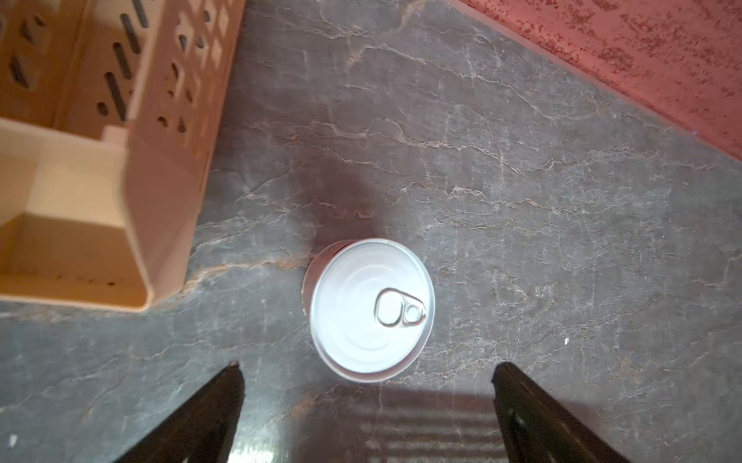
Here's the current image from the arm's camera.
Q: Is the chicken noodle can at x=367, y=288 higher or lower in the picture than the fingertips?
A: higher
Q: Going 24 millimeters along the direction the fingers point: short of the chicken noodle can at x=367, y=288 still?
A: yes
